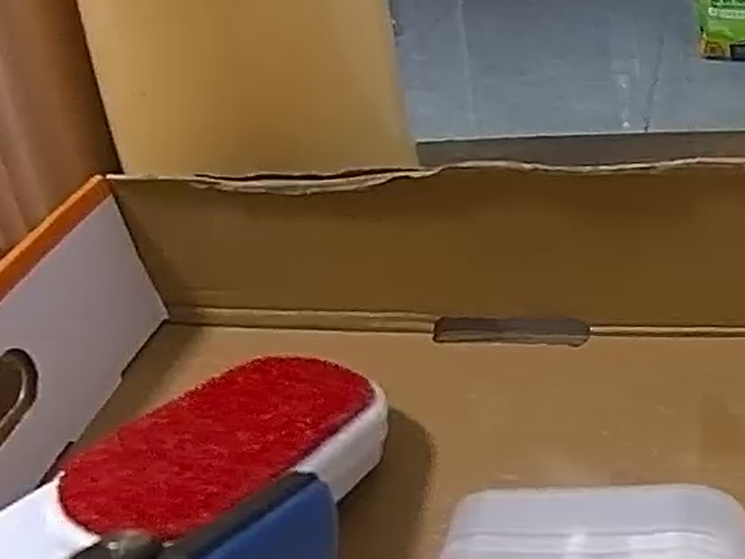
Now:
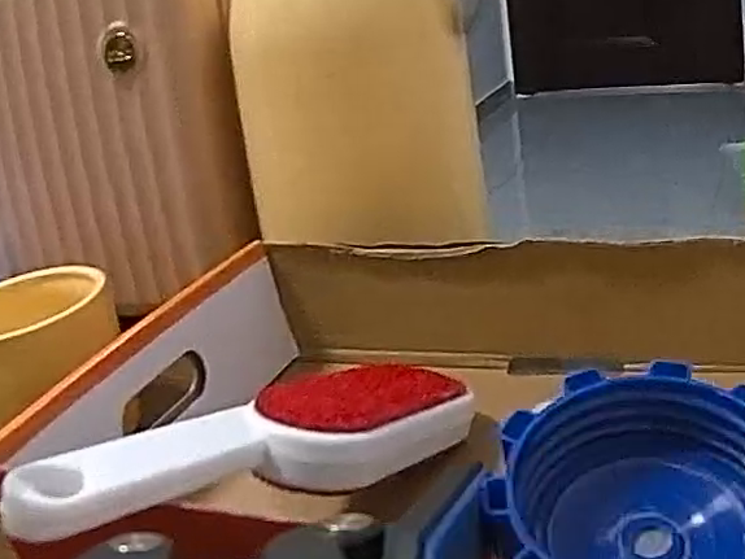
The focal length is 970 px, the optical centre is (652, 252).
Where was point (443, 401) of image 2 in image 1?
[339, 427]
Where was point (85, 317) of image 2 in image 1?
out of view
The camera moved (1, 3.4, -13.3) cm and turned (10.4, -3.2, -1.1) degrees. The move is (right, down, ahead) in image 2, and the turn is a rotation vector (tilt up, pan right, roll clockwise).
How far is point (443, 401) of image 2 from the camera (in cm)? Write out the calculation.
Match in image 1: (339, 427)
Lens distortion: too large to triangulate
Depth ≈ 38.6 cm
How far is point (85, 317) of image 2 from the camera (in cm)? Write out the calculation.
Match in image 1: out of view, so can't triangulate
Depth ≈ 39.9 cm
